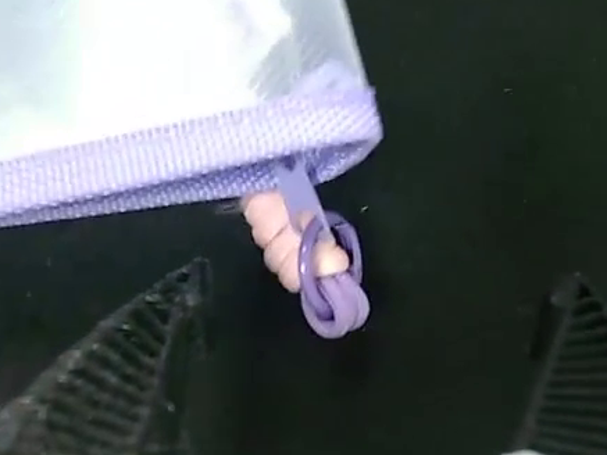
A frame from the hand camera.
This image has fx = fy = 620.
How far is point (484, 340) from me, looking through this camera? Tell me briefly.

Somewhere near 163 millimeters.

In this image, is point (493, 296) over 130 millimeters away from the camera? (Y/N)

Y

Where along the depth axis is point (595, 56), counting from the camera? Tell me briefly.

Roughly 183 millimeters.

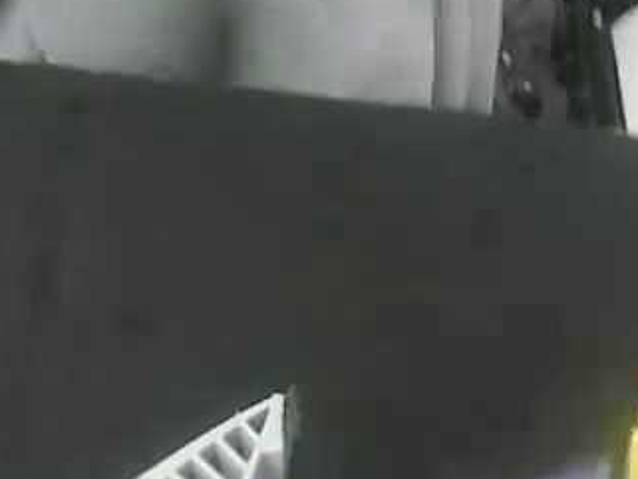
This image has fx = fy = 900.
How far is point (4, 205) from me, looking through this camera? Tell me briefly.

Somewhere near 487 millimeters.

In this image, is point (263, 263) over 290 millimeters away from the camera? (Y/N)

Y

Where along the depth axis is point (352, 229), counting from the camera? Tell me briefly.

Roughly 490 millimeters.

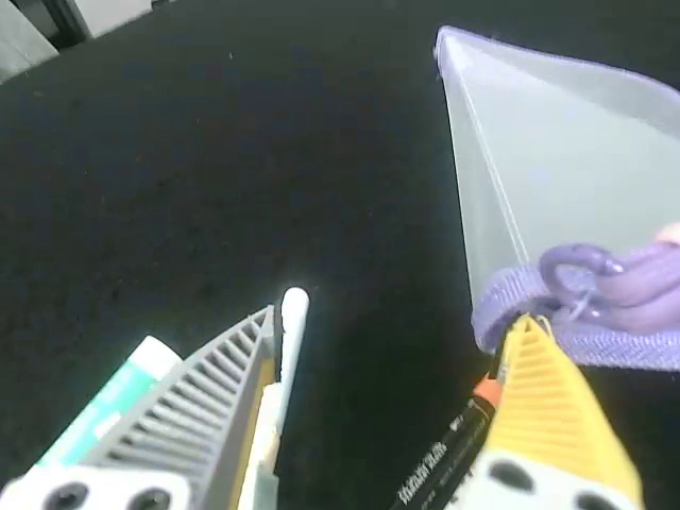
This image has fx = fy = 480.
How far is point (154, 204) from me, looking through this camera? Tell me briefly.

Somewhere near 300 millimeters.

In this image, is point (296, 101) over 700 millimeters away from the camera? (Y/N)

N

Where along the depth axis is point (74, 230), counting from the camera? Tell me briefly.

Roughly 298 millimeters.

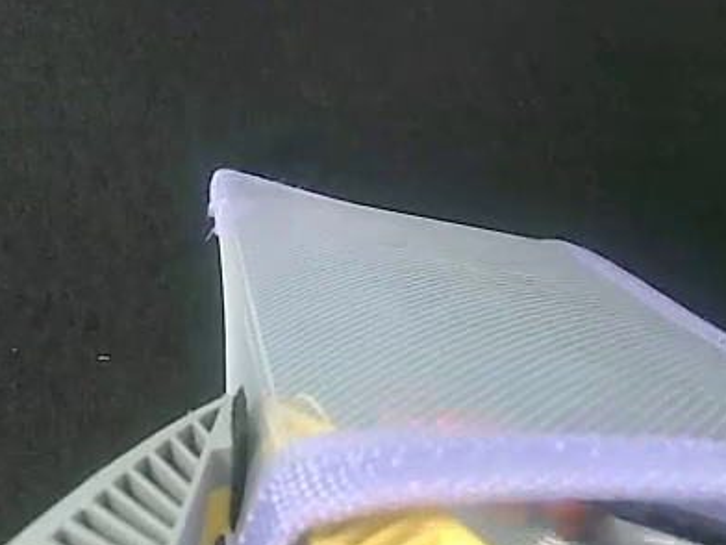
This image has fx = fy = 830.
How far is point (488, 164) from me, looking through this camera? Tell me briefly.

Somewhere near 320 millimeters.

In this image, is point (30, 245) over 200 millimeters away from the camera? (Y/N)

Y

Where along the depth axis is point (393, 119), counting from the camera? Tell me briefly.

Roughly 322 millimeters.

